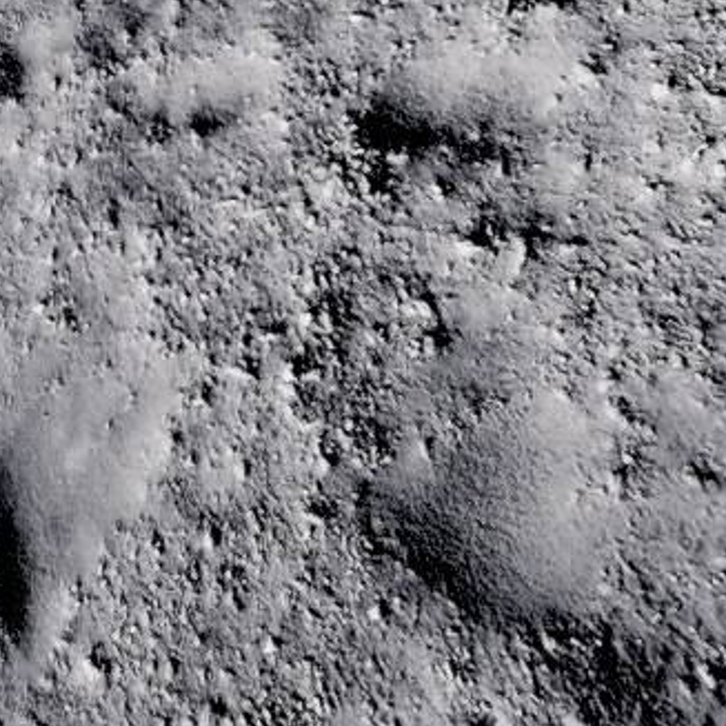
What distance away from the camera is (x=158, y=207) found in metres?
4.52

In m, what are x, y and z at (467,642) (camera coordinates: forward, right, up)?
(2.58, 0.40, -1.08)

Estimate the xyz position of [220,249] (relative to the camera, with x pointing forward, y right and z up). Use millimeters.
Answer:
(4125, -786, 601)

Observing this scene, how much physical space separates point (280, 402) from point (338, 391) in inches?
12.5

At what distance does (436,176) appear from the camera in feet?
11.8

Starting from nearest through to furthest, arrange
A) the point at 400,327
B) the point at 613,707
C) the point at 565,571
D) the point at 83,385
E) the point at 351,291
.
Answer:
1. the point at 613,707
2. the point at 565,571
3. the point at 400,327
4. the point at 351,291
5. the point at 83,385

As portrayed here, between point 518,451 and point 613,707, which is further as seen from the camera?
point 518,451

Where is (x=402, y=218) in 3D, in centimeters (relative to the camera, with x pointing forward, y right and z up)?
(360, 20, 68)

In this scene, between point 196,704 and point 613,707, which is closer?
point 613,707

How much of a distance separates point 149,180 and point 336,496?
2583 mm

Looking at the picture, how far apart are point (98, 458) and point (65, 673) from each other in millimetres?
1122

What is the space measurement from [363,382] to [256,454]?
63 centimetres

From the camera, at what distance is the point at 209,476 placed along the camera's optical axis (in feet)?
11.5

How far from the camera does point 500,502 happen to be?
9.08ft

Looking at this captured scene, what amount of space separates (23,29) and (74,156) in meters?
1.70

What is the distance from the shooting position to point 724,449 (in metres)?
2.48

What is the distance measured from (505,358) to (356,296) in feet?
2.85

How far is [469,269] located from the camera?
3307 millimetres

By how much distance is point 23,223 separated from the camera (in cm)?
512

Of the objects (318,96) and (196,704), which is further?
(318,96)

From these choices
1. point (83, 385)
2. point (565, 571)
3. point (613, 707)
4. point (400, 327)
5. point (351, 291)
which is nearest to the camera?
point (613, 707)

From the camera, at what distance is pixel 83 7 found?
5.79 m

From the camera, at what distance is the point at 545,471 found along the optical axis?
274 centimetres
